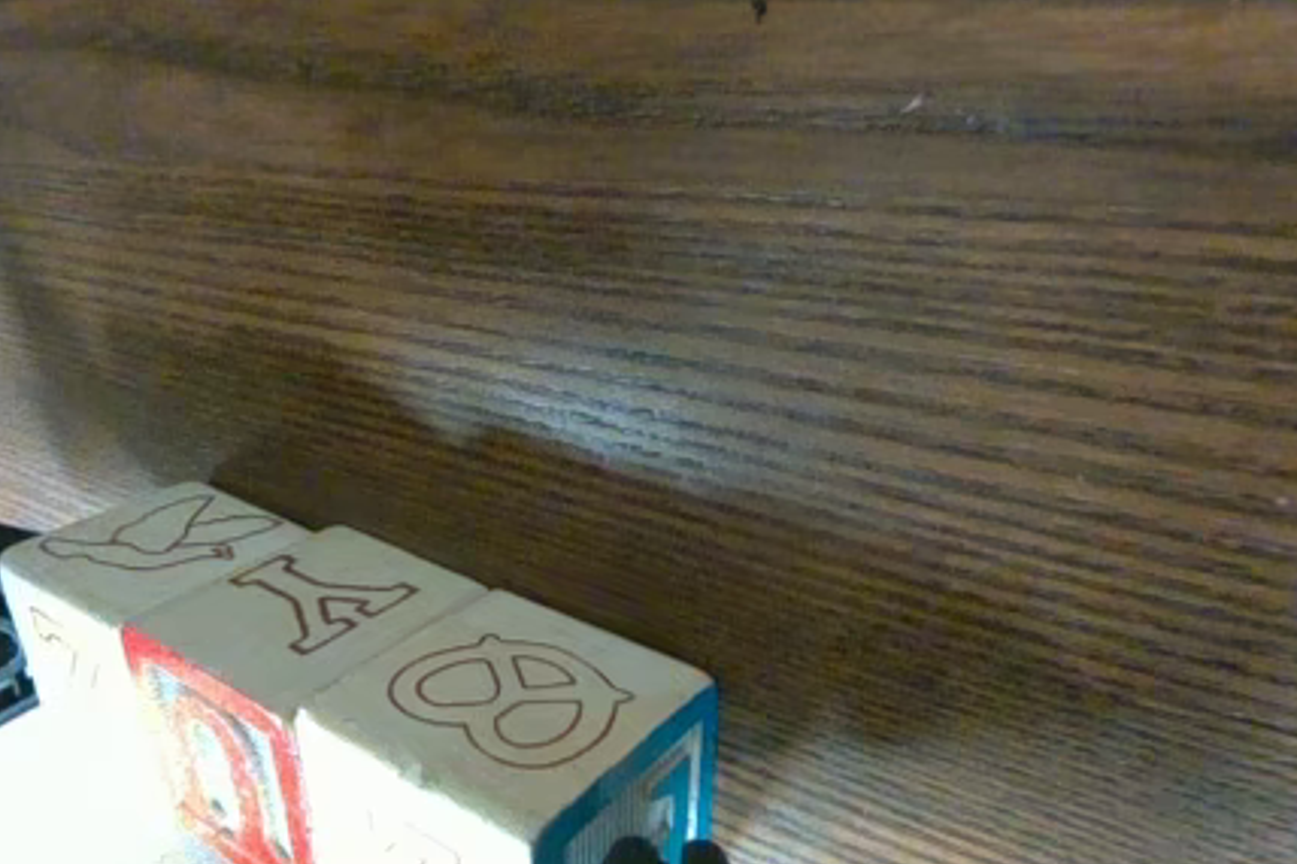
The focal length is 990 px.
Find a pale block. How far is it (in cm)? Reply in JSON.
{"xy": [250, 641], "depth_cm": 10.8}
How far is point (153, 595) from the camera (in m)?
0.116
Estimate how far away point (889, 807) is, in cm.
9.6
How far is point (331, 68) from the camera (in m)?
0.103
